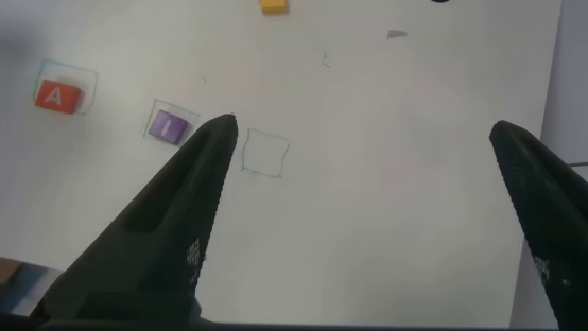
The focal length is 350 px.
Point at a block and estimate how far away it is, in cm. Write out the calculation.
Location: (57, 98)
Opposite edges: (55, 109), (61, 83)
Apparent span = sqrt((61 - 55)^2 + (109 - 83)^2) = 27 px
Physical span ≈ 2.9 cm
Distance from the camera = focal length * physical span / apparent span = 350 * 2.9 / 27 = 37.6 cm
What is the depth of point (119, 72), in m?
0.390
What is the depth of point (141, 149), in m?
0.385
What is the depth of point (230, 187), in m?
0.399
